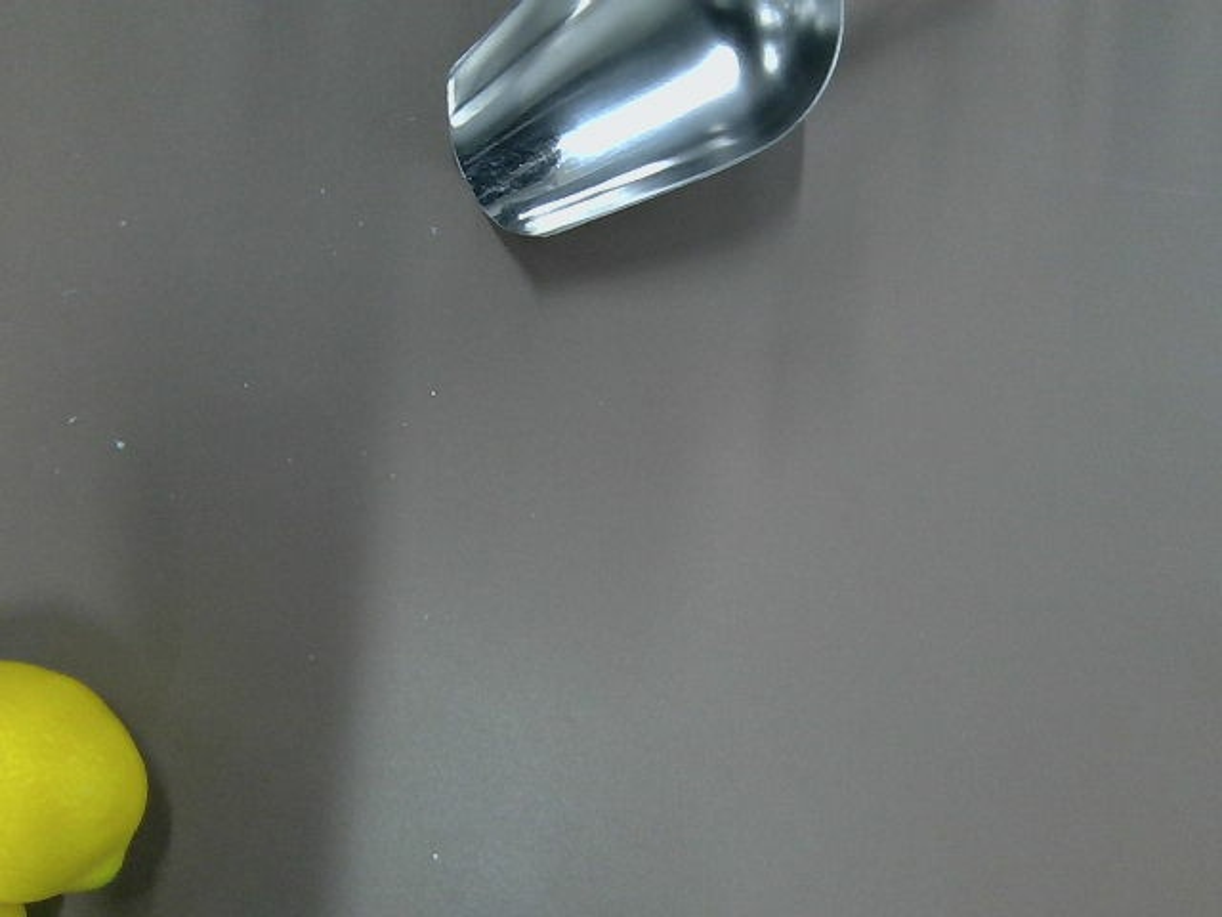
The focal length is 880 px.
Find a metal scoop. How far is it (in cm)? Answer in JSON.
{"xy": [592, 106], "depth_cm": 31.8}
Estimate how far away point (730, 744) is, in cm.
35.2
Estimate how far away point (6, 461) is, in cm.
33.0
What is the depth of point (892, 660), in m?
0.355
